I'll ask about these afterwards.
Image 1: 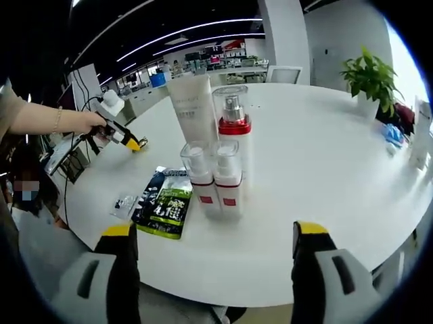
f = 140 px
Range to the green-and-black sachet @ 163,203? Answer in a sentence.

It's 24.0 centimeters away.

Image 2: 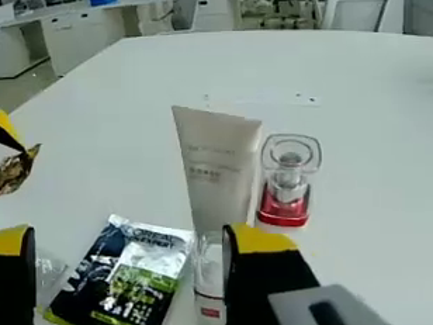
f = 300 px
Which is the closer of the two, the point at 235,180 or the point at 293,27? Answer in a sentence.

The point at 235,180 is closer to the camera.

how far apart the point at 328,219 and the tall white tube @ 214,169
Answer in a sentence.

I'd say 21.0 centimeters.

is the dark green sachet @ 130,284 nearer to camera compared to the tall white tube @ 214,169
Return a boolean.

false

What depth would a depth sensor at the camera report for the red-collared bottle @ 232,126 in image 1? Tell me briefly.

Approximately 15.2 centimeters.

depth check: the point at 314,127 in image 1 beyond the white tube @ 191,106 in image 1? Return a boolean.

true

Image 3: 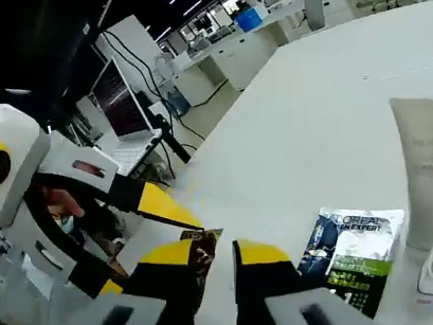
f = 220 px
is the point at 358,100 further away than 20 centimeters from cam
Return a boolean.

true

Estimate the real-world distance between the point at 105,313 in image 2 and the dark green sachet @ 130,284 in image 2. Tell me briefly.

approx 4.0 centimeters

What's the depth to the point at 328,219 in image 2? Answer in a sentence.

The point at 328,219 in image 2 sits about 34.1 centimeters away.

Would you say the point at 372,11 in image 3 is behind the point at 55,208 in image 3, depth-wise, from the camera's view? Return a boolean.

true

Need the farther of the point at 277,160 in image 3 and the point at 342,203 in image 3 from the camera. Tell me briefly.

Farther: the point at 277,160 in image 3

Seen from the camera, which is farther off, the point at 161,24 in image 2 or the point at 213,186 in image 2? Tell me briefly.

the point at 161,24 in image 2

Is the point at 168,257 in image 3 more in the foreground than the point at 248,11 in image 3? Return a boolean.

true

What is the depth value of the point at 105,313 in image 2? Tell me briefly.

Roughly 25.1 centimeters.

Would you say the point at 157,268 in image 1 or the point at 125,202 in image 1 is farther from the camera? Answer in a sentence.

It would be the point at 125,202 in image 1.

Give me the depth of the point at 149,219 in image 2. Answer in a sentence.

I'd estimate 35.7 centimeters.

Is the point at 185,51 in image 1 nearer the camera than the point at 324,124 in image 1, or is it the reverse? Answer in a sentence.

It looks like the point at 324,124 in image 1 is nearer.

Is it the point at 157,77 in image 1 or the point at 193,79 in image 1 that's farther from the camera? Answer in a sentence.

The point at 157,77 in image 1 is deeper.

